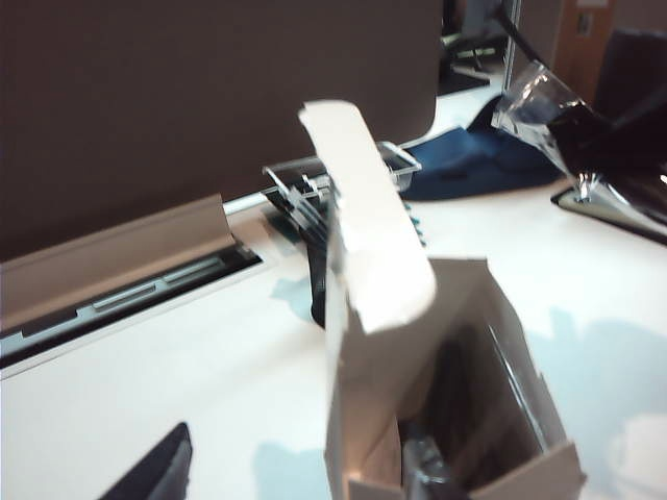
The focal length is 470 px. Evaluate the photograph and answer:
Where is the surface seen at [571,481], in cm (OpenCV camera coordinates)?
(6.9, 6.9, 14.3)

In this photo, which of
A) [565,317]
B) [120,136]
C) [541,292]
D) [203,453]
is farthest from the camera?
[120,136]

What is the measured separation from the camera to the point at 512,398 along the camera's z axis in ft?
0.67

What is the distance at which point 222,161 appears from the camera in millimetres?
625

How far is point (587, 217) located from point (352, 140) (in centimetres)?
55.3

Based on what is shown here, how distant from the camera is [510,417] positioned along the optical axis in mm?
203

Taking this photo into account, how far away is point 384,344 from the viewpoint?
0.27m

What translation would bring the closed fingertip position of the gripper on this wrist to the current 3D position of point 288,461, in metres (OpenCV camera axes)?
(-0.030, 0.116, 0.252)

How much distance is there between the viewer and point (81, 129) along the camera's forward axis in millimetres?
511

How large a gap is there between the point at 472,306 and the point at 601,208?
451 millimetres

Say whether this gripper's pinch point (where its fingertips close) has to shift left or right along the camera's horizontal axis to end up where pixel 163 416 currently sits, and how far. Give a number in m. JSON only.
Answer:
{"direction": "left", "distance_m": 0.137}

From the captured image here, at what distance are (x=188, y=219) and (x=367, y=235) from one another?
507 mm

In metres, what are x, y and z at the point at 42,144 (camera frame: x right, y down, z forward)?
(-0.313, -0.112, 0.495)

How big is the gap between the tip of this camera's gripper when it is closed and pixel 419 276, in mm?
45

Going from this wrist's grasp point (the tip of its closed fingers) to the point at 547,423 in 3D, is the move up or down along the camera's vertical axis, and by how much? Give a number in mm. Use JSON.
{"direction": "down", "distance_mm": 25}

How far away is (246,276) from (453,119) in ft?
2.02

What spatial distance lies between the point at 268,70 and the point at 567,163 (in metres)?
0.45

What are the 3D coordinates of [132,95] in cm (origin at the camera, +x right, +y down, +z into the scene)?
(-23.2, -17.3, 52.6)

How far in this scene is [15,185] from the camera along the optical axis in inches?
19.56

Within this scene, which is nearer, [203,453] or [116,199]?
[203,453]

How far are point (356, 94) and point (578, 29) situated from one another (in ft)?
1.10

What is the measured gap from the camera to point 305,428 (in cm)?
36.9

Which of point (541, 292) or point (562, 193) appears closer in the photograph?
point (541, 292)

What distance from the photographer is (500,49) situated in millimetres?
1347

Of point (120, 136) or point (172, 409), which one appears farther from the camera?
point (120, 136)

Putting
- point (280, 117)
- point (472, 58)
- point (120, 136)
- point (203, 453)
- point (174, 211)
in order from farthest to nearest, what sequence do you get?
point (472, 58)
point (280, 117)
point (174, 211)
point (120, 136)
point (203, 453)

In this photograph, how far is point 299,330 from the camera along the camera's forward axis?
18.26 inches
